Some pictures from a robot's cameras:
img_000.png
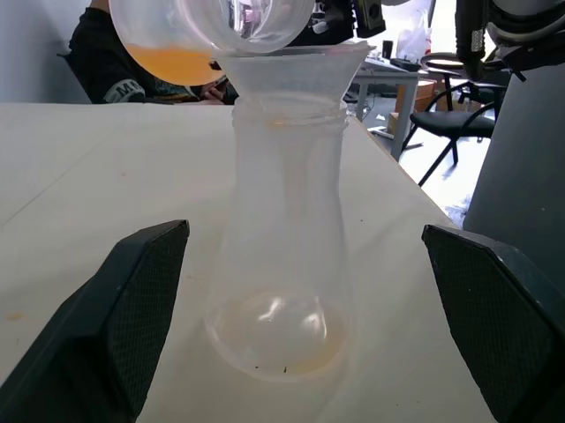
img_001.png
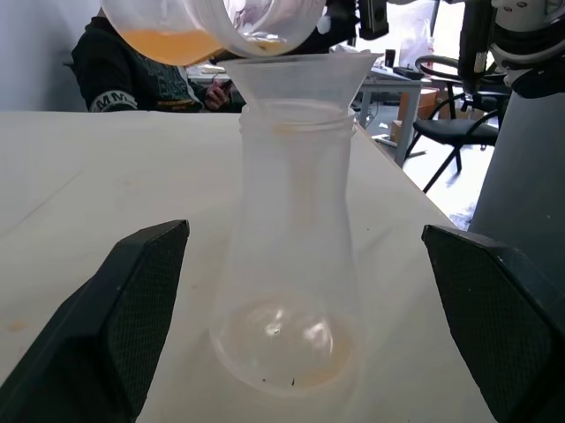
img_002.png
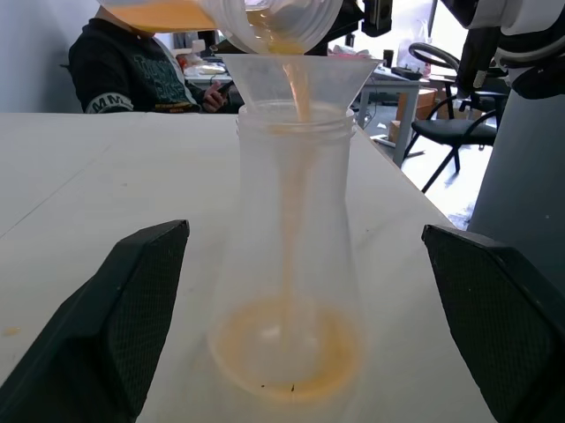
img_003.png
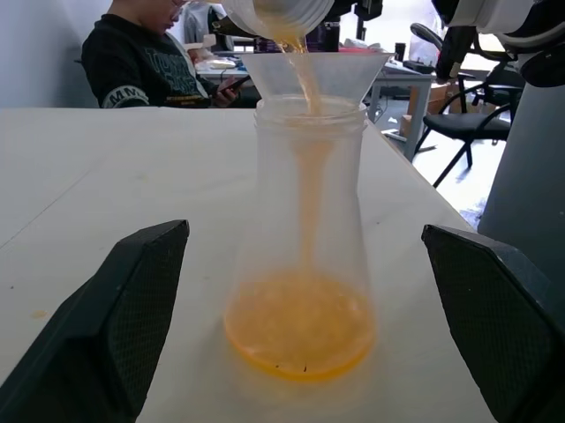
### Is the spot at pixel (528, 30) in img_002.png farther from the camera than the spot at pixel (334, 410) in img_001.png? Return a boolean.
True

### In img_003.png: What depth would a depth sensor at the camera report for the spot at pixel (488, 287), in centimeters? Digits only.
7.2

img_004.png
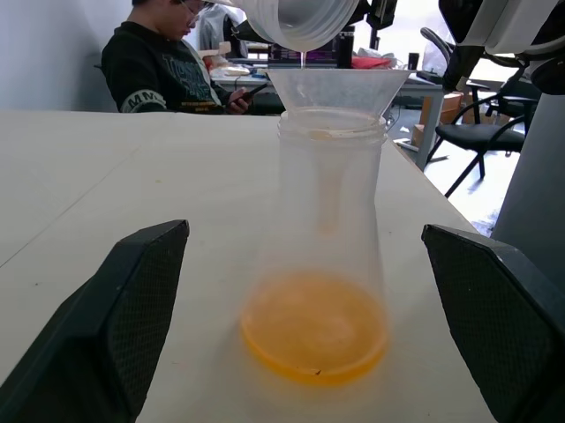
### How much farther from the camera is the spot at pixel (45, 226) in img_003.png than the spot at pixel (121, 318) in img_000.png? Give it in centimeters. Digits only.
23.5

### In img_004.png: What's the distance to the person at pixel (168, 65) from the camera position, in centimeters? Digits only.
94.7

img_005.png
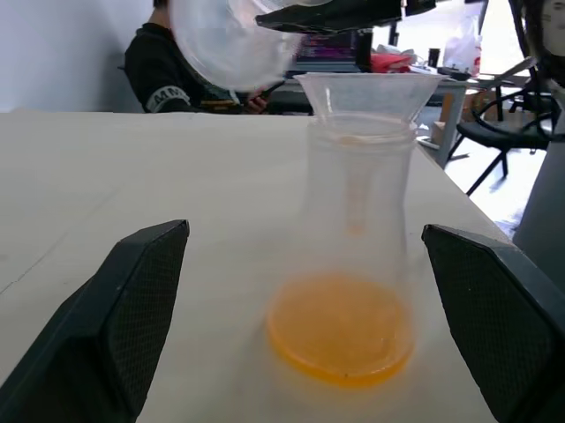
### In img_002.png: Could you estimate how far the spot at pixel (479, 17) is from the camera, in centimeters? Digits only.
24.7

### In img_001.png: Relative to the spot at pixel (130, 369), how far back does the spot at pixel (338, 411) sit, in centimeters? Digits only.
9.8

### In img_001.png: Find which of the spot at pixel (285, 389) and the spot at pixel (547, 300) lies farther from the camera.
spot at pixel (285, 389)

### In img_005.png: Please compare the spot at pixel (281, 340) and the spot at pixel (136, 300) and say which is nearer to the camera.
spot at pixel (136, 300)

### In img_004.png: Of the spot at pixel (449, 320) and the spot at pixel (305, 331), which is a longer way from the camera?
spot at pixel (305, 331)

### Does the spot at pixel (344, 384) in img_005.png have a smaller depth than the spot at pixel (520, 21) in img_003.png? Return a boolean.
True

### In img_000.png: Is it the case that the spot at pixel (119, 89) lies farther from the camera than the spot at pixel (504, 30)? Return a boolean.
True

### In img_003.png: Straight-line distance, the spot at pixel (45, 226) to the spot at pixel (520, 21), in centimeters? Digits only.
41.0

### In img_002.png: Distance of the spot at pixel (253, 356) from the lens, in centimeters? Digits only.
18.2

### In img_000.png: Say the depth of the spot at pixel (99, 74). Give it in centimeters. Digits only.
86.1

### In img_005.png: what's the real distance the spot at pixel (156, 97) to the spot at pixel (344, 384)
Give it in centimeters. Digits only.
85.5

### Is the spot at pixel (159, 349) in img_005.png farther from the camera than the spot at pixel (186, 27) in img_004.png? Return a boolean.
False

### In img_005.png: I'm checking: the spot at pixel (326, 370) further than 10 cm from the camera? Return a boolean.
True

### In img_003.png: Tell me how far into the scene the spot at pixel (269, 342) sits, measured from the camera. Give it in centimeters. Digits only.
18.3

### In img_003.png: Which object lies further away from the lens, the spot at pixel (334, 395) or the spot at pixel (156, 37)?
spot at pixel (156, 37)

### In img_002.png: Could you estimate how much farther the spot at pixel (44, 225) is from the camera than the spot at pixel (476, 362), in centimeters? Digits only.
22.8

